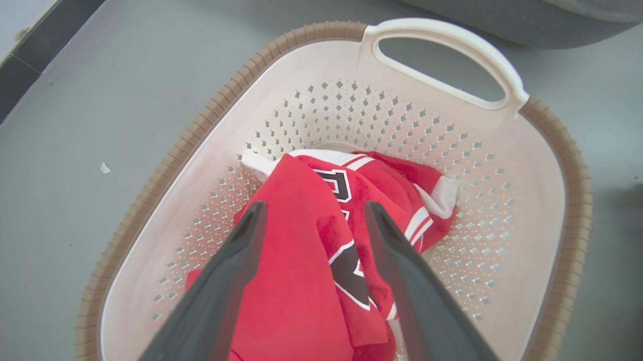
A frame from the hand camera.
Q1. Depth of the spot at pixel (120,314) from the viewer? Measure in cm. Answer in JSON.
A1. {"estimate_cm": 16.2}

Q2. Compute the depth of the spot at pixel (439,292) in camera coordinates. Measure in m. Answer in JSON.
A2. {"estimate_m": 0.062}

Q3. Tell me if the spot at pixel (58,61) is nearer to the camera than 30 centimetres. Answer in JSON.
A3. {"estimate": false}

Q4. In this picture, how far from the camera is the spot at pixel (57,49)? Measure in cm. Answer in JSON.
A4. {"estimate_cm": 39.1}

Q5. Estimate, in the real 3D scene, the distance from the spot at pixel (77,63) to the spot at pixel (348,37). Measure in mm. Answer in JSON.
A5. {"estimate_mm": 502}

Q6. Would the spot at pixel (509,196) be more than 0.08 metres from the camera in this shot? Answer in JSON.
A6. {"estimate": true}

